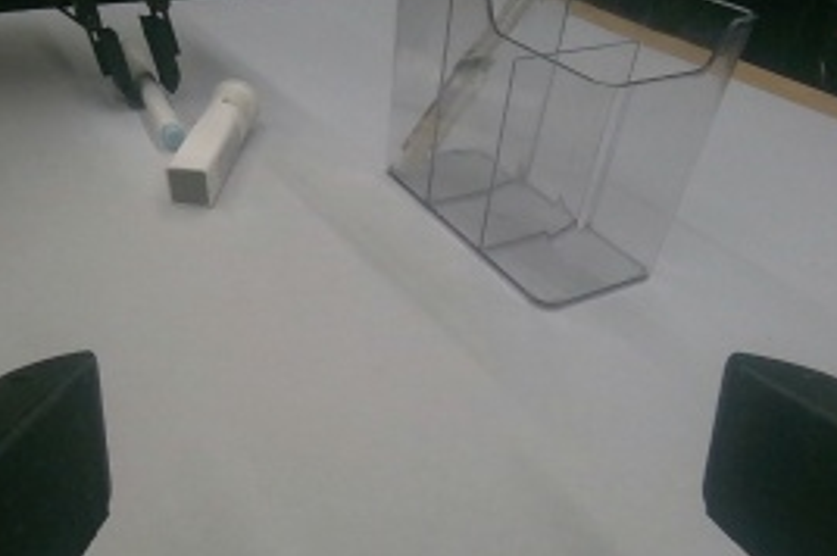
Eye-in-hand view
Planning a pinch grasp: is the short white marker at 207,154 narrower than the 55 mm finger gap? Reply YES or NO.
YES

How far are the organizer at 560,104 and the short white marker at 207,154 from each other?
6.2 in

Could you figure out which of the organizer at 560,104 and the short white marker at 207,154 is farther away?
The short white marker

